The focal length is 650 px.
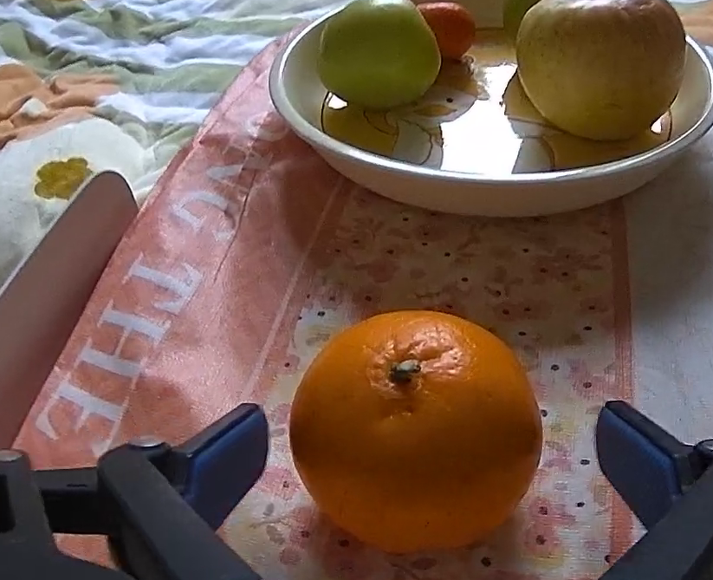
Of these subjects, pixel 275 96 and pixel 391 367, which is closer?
pixel 391 367

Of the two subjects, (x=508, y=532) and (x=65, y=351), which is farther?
(x=65, y=351)

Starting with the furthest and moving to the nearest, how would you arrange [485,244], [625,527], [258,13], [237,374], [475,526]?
[258,13], [485,244], [237,374], [625,527], [475,526]

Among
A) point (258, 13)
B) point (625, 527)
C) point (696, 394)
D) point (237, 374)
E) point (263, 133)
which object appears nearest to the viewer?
point (625, 527)

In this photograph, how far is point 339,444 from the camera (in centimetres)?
13.2

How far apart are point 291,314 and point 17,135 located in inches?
27.29

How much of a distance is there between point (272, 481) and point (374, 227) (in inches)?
4.38

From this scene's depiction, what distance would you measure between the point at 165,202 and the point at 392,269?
0.100m

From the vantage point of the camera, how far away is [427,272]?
0.229m

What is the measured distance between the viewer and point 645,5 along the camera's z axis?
0.218 meters

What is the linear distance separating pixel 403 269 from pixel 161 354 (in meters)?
0.090

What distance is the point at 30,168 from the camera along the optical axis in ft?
2.102

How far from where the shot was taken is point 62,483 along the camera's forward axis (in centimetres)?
9.7

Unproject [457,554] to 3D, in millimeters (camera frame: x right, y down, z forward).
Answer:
(25, 69, 157)

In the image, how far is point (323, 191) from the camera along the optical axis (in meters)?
0.269

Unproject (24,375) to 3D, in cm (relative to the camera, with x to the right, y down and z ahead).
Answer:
(-11.1, 2.9, 19.4)

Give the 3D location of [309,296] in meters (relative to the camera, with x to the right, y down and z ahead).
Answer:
(-0.017, 0.002, 0.228)

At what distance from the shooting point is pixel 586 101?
232 mm

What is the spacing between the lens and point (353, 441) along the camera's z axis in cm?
13.0

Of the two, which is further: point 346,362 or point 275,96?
point 275,96

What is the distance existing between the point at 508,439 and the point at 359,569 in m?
0.059

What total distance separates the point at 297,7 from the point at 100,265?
785mm

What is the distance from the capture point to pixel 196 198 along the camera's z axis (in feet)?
0.870
